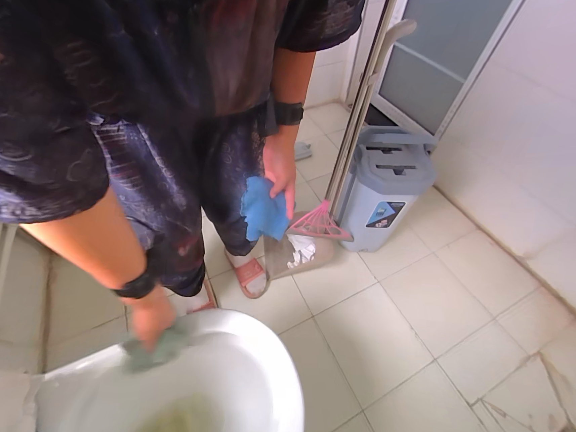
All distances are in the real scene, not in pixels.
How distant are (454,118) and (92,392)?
4.778 ft

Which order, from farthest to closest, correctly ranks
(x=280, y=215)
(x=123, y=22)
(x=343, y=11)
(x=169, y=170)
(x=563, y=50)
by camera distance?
(x=563, y=50)
(x=280, y=215)
(x=169, y=170)
(x=343, y=11)
(x=123, y=22)

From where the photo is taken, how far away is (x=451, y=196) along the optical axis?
45.39 inches

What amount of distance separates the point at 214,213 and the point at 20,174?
578mm

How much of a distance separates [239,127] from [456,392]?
3.246ft

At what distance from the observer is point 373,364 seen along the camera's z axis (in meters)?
0.83

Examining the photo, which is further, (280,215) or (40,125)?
(280,215)

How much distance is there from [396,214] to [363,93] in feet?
1.47

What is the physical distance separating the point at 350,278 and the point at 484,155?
0.74 m

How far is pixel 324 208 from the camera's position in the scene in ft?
2.59

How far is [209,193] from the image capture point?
26.21 inches

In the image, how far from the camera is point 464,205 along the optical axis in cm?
107.8

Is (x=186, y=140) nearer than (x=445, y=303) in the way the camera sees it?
Yes

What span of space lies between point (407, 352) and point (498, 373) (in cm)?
24.3

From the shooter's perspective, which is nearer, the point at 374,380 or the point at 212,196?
the point at 212,196

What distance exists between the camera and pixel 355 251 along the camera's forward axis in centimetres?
100.8

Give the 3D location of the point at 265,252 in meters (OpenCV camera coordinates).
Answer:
(-0.094, 0.155, 1.046)

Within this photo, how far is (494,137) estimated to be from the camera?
0.99 meters

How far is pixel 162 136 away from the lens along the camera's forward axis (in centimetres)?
42.4

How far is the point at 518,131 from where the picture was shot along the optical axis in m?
0.99

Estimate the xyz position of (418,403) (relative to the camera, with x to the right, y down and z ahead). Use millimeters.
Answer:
(398, 575, 760)

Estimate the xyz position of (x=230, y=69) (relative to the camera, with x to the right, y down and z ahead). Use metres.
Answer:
(-0.052, -0.134, 0.228)

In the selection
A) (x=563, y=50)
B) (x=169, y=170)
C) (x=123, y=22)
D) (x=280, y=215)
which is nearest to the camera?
(x=123, y=22)
